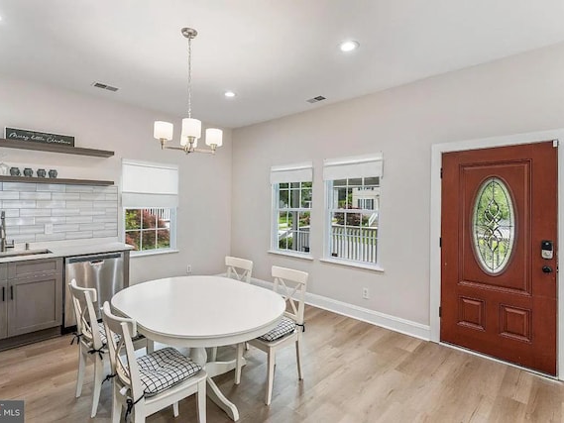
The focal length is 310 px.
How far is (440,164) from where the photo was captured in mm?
3403

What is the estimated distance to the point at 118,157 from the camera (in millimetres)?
4335

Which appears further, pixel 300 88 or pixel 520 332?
pixel 300 88

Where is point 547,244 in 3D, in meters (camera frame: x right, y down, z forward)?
(2.31, 0.28, 2.79)

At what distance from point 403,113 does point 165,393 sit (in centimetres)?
359

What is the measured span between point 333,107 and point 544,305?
3.18 metres

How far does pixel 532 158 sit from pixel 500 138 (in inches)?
12.7

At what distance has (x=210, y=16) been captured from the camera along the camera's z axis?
2.35 m

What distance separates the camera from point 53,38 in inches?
104

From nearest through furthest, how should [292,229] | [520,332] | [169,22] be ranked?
[169,22] < [520,332] < [292,229]

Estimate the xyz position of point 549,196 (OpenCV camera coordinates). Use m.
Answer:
(2.32, -0.13, 2.77)

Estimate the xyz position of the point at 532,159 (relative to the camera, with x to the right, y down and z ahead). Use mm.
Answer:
(2241, -462, 2857)

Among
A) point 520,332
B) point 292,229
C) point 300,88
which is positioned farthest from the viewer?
point 292,229

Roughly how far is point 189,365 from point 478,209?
9.85 feet

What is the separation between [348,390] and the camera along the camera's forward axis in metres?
2.53

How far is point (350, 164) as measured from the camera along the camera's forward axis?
13.7 feet

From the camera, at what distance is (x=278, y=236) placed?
5235 mm

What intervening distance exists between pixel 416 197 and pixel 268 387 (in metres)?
2.55

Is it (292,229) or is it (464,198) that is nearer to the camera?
(464,198)

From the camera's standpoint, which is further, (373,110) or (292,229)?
(292,229)

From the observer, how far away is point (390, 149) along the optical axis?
382cm

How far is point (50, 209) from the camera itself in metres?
3.75

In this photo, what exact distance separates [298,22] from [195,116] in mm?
2916
